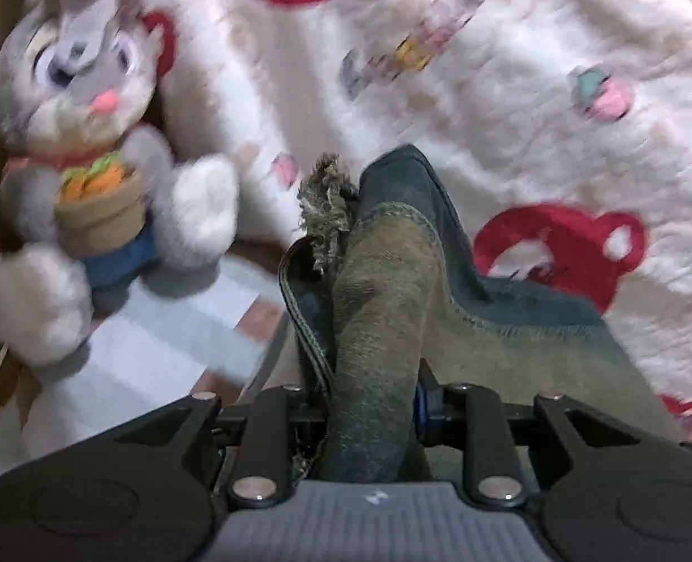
Input: What is the depth value of the point at (230, 106) (inches)?
Output: 17.1 in, roughly.
Input: Where in the image can you see a grey plush rabbit? Not visible? Then just say "N/A".
Output: (90, 148)
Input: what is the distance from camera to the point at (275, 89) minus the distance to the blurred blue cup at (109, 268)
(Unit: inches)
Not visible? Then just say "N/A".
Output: N/A
Input: Find the real distance, not the image one, between the point at (659, 103) and the point at (599, 37). (Unit: inches)
Output: approx 3.8 in
